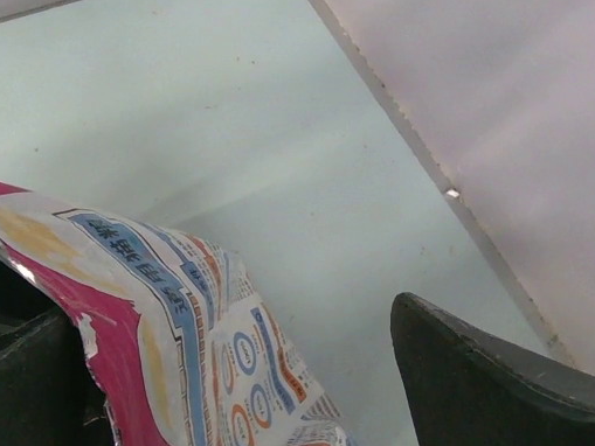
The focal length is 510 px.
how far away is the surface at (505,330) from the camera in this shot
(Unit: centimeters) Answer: Approximately 49.9cm.
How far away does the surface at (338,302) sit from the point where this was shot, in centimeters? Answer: Approximately 45.9cm.
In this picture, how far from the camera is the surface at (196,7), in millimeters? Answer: Approximately 538mm.
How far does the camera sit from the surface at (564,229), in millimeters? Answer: Approximately 470mm.
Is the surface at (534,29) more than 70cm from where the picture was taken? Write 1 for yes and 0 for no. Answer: 0
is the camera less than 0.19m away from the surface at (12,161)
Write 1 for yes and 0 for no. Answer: 0
